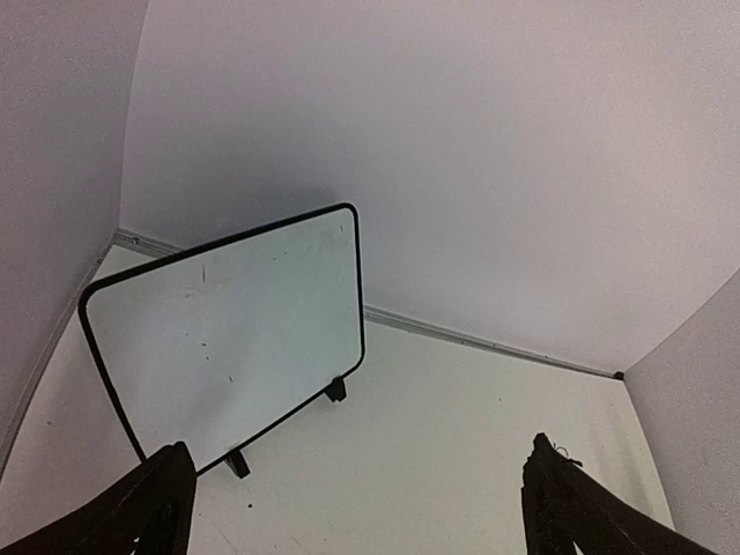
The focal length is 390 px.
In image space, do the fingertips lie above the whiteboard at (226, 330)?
No.

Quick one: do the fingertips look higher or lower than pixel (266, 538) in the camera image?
The fingertips are higher in the camera image.

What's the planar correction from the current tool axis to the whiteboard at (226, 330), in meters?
The gripper should go 0.117 meters left and 0.100 meters down.

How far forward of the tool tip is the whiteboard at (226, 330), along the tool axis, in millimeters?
210 millimeters or so.

